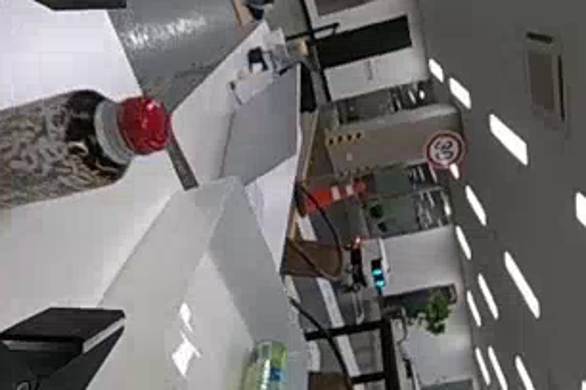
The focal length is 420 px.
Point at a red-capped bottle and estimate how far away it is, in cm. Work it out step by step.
Pixel: (62, 144)
Opposite edges: (59, 97), (82, 189)
Apparent span = sqrt((82 - 59)**2 + (189 - 97)**2) = 95 px
Real span ~ 6.0 cm
Depth = focal length * real span / apparent span = 420 * 6.0 / 95 = 26.5 cm
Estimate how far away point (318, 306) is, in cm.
489.6
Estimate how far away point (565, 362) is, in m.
4.836
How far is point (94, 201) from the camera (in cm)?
38.7
